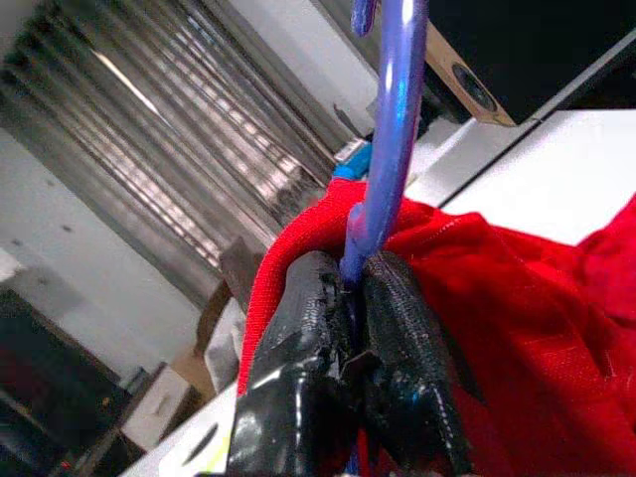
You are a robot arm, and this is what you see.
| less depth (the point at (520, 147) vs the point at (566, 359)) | The point at (566, 359). |
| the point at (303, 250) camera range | 9.8 cm. |
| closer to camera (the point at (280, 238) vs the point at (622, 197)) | The point at (280, 238). |
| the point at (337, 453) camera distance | 5.7 cm. |
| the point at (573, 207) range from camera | 38.5 cm. |
